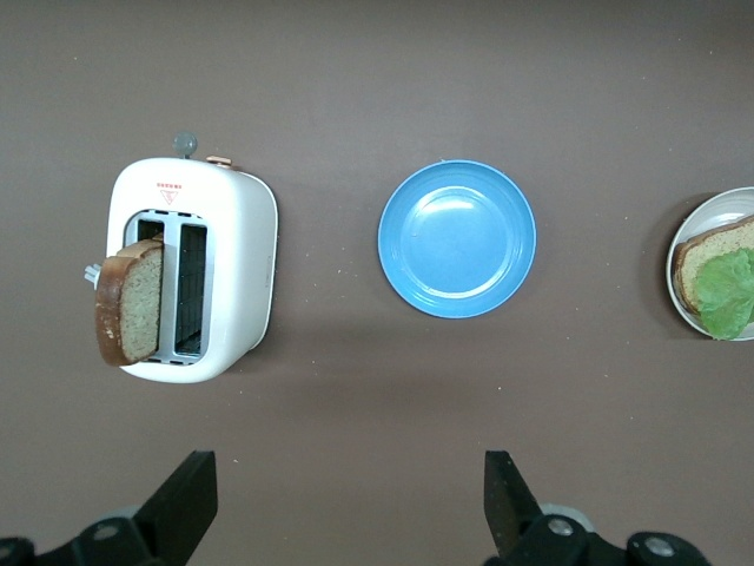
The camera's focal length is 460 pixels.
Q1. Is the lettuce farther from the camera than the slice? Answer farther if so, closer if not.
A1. farther

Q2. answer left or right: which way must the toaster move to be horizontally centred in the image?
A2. right

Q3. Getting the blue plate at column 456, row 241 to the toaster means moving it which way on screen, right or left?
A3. left

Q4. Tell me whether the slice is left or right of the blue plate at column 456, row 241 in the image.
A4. left

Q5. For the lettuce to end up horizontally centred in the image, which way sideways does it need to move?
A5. left

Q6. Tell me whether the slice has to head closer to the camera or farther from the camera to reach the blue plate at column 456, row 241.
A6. farther

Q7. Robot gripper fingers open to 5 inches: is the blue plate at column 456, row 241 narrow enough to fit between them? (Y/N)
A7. N.

